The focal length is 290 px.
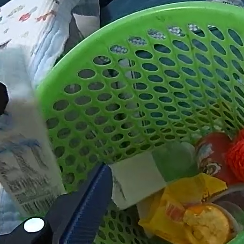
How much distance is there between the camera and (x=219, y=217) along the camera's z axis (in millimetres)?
276

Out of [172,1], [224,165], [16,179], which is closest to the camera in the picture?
[16,179]

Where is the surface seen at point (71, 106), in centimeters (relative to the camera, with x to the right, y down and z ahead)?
(-5.7, -1.7, 32.2)

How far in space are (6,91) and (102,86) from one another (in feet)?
0.695

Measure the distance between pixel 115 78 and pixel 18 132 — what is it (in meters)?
0.208

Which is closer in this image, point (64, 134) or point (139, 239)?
point (64, 134)

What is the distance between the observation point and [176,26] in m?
0.298

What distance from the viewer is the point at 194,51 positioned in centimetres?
31.3

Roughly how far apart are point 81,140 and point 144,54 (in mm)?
126

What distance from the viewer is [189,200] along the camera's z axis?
12.42 inches

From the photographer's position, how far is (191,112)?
398mm

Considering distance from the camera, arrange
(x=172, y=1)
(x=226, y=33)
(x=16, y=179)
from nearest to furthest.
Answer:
(x=16, y=179) → (x=226, y=33) → (x=172, y=1)

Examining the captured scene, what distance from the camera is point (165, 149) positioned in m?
0.438

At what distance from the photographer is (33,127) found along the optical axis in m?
0.151

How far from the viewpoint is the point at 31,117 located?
5.82 inches

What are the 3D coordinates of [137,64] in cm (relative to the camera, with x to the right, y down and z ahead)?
(1.8, -6.9, 34.1)

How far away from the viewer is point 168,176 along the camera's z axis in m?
0.412

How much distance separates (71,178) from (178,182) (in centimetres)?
12.3

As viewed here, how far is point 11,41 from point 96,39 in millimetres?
210

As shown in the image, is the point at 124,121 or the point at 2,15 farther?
the point at 2,15

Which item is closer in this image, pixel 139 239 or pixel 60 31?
pixel 139 239

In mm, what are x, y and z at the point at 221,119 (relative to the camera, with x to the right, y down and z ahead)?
(137, -3, 385)

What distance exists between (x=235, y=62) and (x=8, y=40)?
0.372m
